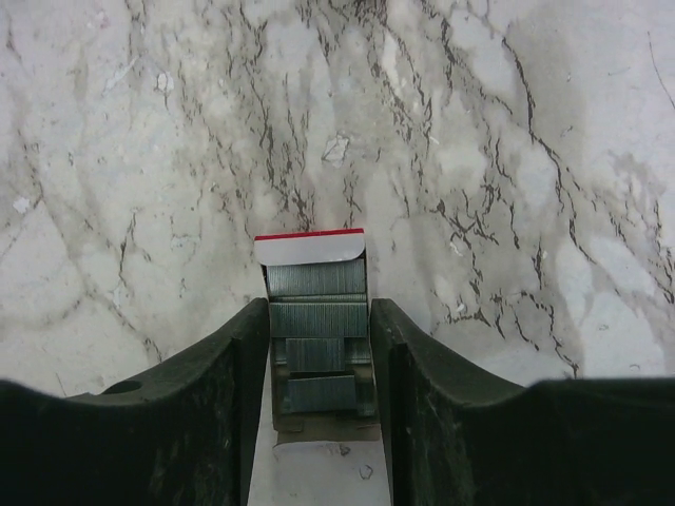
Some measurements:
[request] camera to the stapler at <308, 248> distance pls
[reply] Looks like 13.8 cm.
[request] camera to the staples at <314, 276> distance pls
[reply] Looks like 14.2 cm.
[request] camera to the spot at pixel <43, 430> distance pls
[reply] Looks like 3.6 cm.
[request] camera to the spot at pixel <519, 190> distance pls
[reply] Looks like 14.7 cm.
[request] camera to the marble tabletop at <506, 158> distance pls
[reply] Looks like 14.6 cm.
